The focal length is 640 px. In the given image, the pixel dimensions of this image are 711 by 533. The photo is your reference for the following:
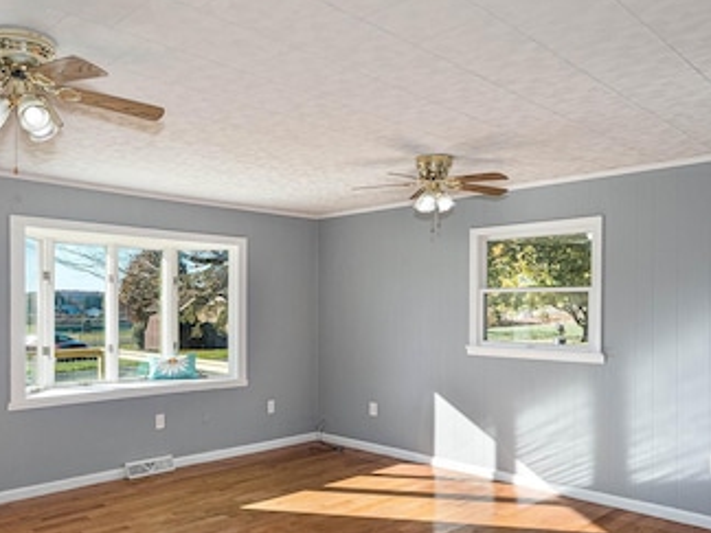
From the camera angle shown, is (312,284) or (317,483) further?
(312,284)

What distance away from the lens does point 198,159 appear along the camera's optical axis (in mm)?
4193

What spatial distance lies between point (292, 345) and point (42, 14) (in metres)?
4.86

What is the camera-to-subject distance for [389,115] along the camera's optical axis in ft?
11.3

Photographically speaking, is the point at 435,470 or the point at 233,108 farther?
the point at 435,470

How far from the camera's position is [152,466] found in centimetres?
516

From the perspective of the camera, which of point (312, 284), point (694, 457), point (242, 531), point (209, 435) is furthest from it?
point (312, 284)

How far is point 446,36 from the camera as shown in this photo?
2.50m

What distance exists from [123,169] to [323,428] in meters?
3.63

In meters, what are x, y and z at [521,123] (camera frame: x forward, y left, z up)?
(3.74, -0.85, 0.76)

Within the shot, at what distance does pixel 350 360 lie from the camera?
21.7 ft

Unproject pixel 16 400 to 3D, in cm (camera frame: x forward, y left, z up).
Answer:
(430, 247, -98)

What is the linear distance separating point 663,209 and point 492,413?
200 centimetres

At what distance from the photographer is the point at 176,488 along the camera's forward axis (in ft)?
15.9

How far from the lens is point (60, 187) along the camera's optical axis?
4.70 metres

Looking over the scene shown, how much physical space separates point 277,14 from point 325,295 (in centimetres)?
477

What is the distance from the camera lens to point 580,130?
394 centimetres

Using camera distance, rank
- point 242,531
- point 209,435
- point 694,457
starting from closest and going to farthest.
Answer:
point 242,531
point 694,457
point 209,435

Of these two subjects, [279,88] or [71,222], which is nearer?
[279,88]

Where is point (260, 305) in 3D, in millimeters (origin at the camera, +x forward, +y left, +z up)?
(6294, 965, -395)

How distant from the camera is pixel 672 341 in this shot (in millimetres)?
4835

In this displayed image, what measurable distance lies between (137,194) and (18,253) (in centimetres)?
117

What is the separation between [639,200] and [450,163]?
57.8 inches
